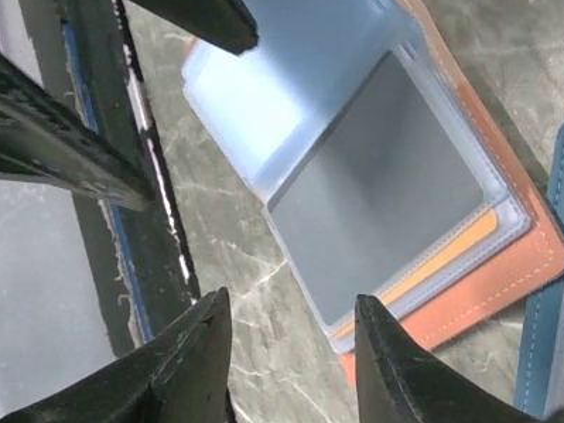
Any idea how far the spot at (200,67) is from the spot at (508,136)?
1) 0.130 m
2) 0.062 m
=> 1)
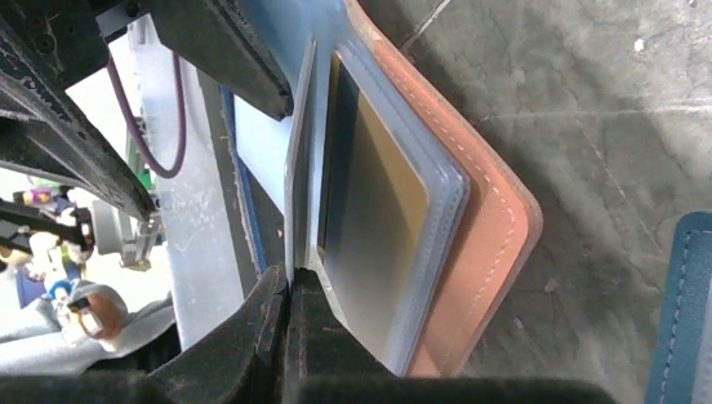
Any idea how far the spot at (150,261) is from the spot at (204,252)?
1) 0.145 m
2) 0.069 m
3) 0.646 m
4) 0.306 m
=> 3)
